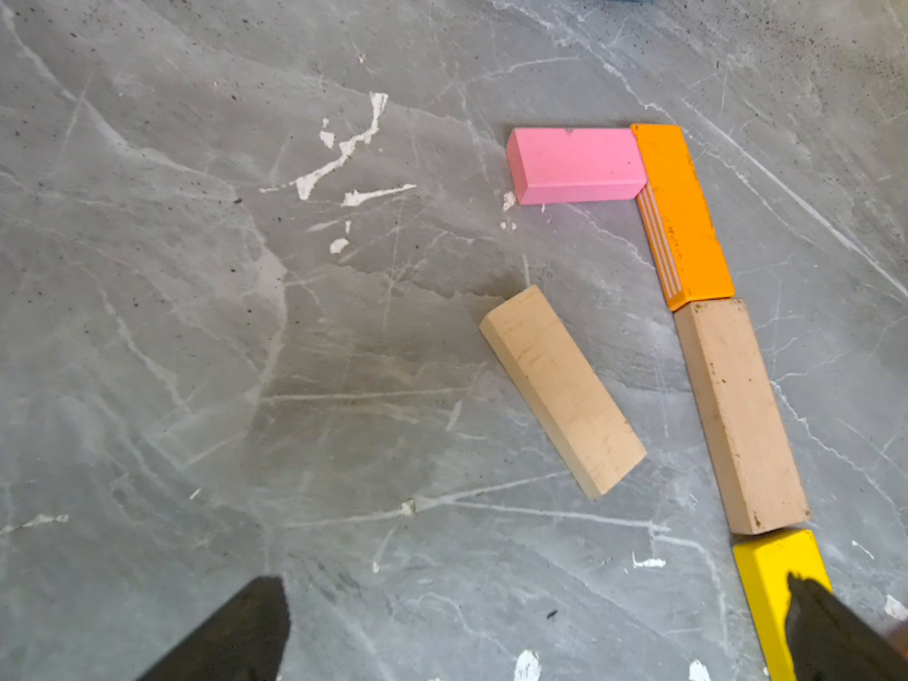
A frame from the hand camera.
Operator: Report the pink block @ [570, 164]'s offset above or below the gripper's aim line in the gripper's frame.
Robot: up 42 mm
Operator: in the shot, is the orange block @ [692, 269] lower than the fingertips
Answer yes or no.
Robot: no
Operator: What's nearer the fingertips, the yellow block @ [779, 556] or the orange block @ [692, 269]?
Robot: the yellow block
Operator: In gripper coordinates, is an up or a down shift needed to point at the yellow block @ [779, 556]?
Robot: down
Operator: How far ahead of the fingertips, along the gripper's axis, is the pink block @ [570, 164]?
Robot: 168 mm
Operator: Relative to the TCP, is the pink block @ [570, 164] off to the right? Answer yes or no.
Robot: yes
